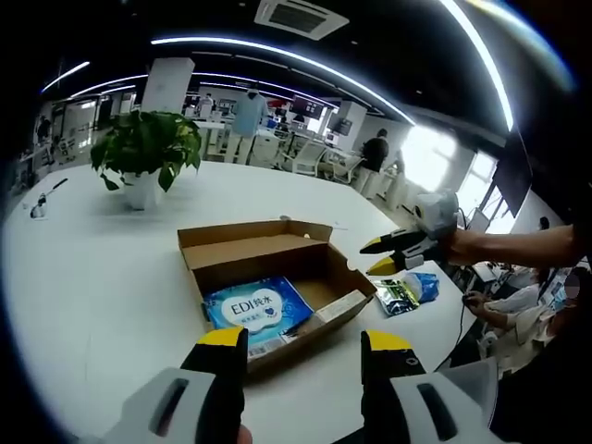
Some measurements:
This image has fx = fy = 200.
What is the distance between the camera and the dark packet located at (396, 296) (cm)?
Estimated at 48cm.
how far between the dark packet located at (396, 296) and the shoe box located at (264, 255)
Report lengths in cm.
They're about 38cm apart.
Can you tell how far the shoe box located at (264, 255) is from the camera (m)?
Maybe 0.33m.
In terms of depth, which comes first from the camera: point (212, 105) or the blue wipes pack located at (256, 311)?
The blue wipes pack located at (256, 311) is nearer the lens.
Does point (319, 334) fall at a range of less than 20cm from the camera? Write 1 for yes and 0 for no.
0
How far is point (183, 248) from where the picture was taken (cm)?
35cm.
